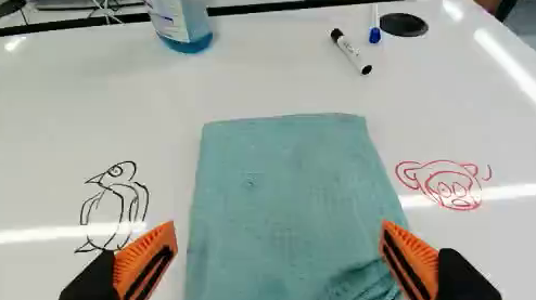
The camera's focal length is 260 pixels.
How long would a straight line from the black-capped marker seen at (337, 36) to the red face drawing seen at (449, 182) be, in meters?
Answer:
roughly 0.298 m
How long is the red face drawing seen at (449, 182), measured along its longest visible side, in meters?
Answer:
roughly 0.080 m
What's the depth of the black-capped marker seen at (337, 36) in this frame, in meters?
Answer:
roughly 0.435 m
